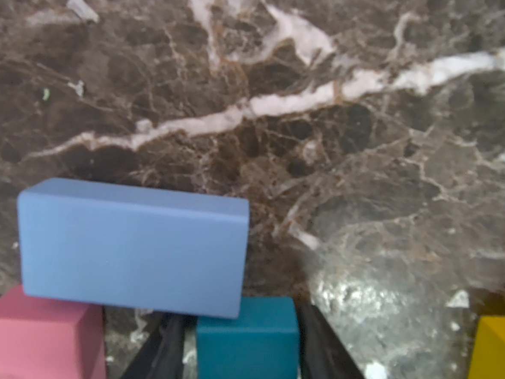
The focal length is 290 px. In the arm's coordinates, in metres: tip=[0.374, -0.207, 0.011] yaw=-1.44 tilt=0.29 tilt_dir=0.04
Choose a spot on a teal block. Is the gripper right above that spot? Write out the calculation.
Teal block: at (245, 351)
Where the gripper would land: (241, 320)
Error right in the image ≈ 0.001 m
Error up in the image ≈ 0.002 m
Image right, in the arm's axes = (cos(yaw), sin(yaw)) = (cos(-1.44), sin(-1.44)) = (0.130, -0.991)
Image up, in the arm's axes = (-sin(yaw), cos(yaw)) = (0.991, 0.130)
Move = error right × image right + error up × image up = 0.001 × (0.130, -0.991) + 0.002 × (0.991, 0.130) = (0.002, -0.001) m
Target = tip + move = (0.374, -0.207) + (0.002, -0.001) = (0.376, -0.208) m
Distance to move = √(0.002² + (-0.001)²) = 0.002 m
Lined up (within 0.02 m)? 0.002 < 0.02, so yes
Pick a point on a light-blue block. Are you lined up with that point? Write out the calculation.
Light-blue block: at (133, 247)
Where the gripper would land: (241, 320)
Error right in the image ≈ -0.028 m
Error up in the image ≈ 0.032 m
Image right, in the arm's axes = (cos(yaw), sin(yaw)) = (cos(-1.44), sin(-1.44)) = (0.130, -0.991)
Image up, in the arm's axes = (-sin(yaw), cos(yaw)) = (0.991, 0.130)
Move = error right × image right + error up × image up = -0.028 × (0.130, -0.991) + 0.032 × (0.991, 0.130) = (0.028, 0.032) m
Target = tip + move = (0.374, -0.207) + (0.028, 0.032) = (0.402, -0.175) m
Distance to move = √(0.028² + 0.032²) = 0.043 m
Lined up (within 0.02 m)? 0.043 ≥ 0.02, so no
